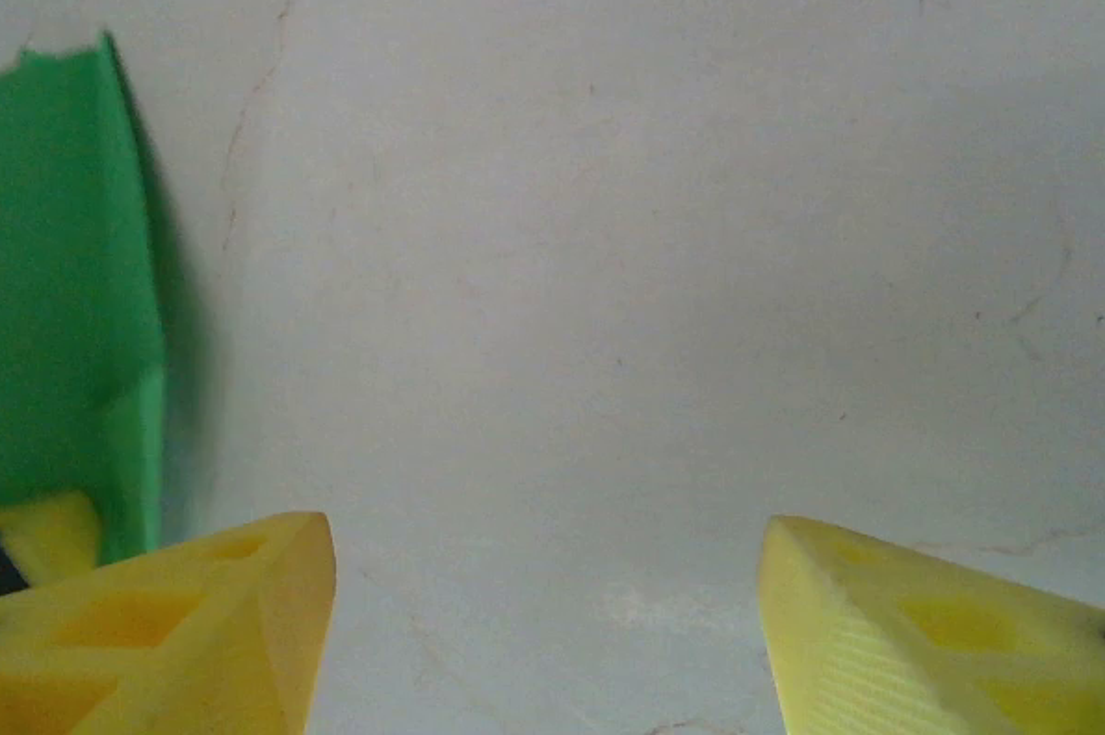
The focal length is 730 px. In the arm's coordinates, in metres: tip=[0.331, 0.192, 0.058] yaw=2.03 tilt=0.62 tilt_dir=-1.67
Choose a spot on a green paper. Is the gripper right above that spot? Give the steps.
Green paper: at (54, 346)
Going straight down, the gripper lands at: (676, 444)
Gap right in the picture ≈ -0.187 m
Gap up in the picture ≈ -0.002 m
Picture right, in the arm's axes = (cos(yaw), sin(yaw)) = (cos(2.03), sin(2.03)) = (-0.443, 0.896)
Picture up, in the arm's axes = (-sin(yaw), cos(yaw)) = (-0.896, -0.443)
Move = gap right · picture right + gap up · picture up = -0.187 · (-0.443, 0.896) + (-0.002) · (-0.896, -0.443) = (0.085, -0.167) m
Goal = tip + move = (0.331, 0.192) + (0.085, -0.167) = (0.416, 0.025) m
Length of the move = √(0.085² + (-0.167)²) = 0.187 m
Lined up (within 0.02 m)? 0.187 ≥ 0.02, so no
